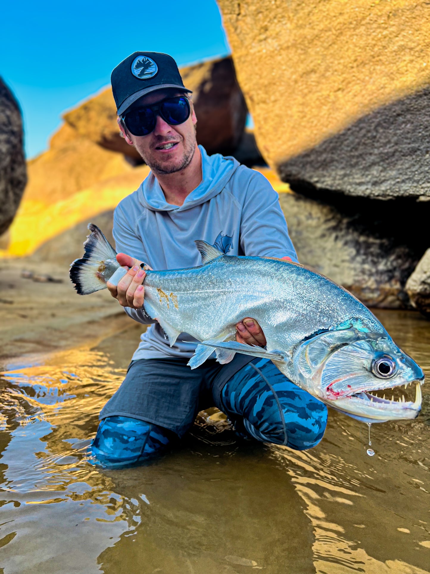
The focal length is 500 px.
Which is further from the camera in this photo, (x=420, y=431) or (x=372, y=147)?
(x=372, y=147)

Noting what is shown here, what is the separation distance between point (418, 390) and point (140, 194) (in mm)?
1757

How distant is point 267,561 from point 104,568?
49 cm

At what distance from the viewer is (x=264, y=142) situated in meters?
5.03

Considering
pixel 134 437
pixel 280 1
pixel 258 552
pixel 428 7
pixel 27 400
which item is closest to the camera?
pixel 258 552

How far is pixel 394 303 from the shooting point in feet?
15.6

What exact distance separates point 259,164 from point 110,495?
900cm

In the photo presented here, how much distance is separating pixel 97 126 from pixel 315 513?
951cm

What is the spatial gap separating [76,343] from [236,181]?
2109 millimetres

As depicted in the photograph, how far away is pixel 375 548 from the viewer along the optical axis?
5.27ft

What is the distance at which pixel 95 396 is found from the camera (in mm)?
2930

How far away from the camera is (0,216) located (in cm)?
584

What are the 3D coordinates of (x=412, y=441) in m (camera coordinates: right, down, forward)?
(0.91, 0.71, 2.32)

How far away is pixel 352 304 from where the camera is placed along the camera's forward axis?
5.63 feet

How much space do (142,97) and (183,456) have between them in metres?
1.71

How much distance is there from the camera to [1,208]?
5.81 metres

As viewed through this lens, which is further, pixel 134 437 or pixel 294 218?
pixel 294 218

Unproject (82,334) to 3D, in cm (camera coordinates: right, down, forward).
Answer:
(-112, 40, 426)

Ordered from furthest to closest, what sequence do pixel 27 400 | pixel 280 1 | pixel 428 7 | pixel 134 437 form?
pixel 280 1
pixel 428 7
pixel 27 400
pixel 134 437

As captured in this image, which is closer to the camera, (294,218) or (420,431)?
(420,431)

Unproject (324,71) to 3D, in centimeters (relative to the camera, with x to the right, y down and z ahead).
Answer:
(95, -188, 438)

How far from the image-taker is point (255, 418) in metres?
2.19

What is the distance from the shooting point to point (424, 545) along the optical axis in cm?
161
